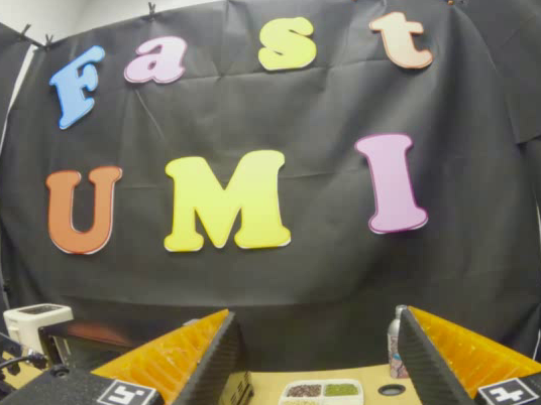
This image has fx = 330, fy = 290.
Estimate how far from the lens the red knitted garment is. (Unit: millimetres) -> Not visible.
Where along the depth axis is the spot at (x=299, y=91), counting from the camera, in millimetres? -> 948 mm.
Depth-wise, the spot at (x=285, y=382) or the divided dish: which comes first? -> The divided dish.
